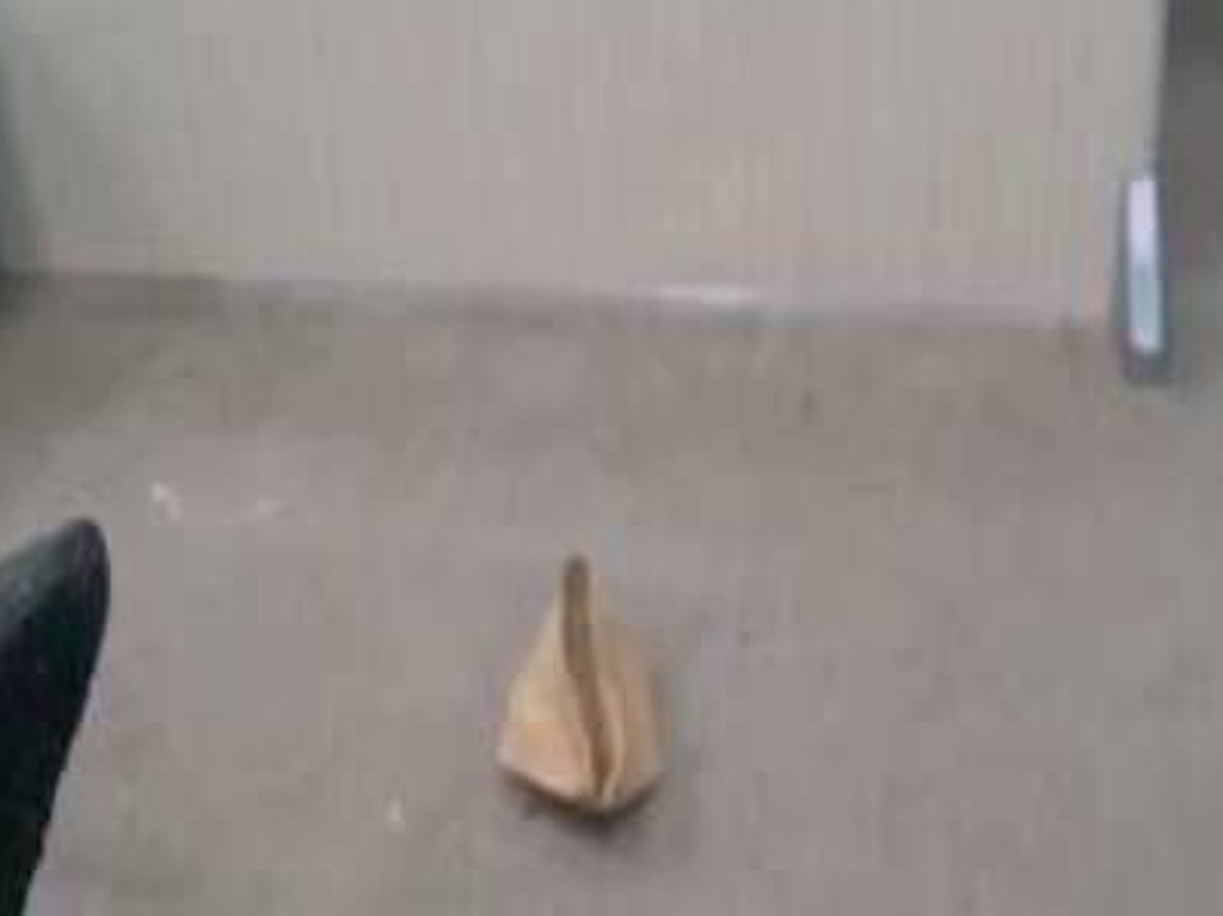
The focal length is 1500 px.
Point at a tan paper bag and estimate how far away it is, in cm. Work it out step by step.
Pixel: (582, 705)
Edges: (522, 662), (663, 725)
Size in pixels = √((663 - 522)² + (725 - 662)²) = 154 px
Real size ≈ 10.6 cm
Depth = focal length · real size / size in pixels = 1500 · 10.6 / 154 = 103.2 cm
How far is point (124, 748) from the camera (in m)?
0.984
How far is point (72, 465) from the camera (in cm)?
132.6
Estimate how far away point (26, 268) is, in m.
1.737
